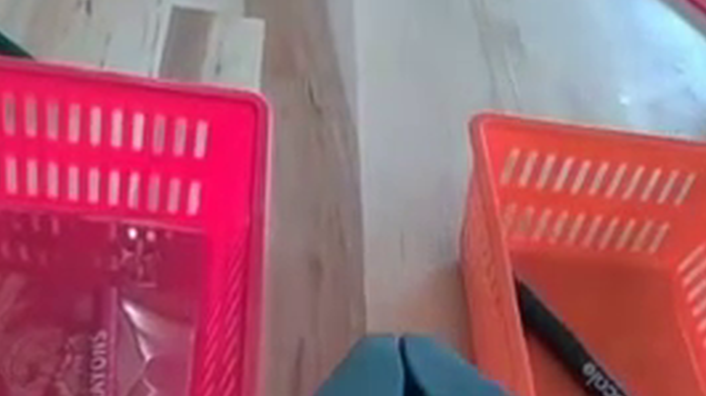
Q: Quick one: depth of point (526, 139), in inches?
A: About 12.3 inches
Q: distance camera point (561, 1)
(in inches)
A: About 19.0 inches
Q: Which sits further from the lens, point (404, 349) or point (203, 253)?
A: Point (203, 253)
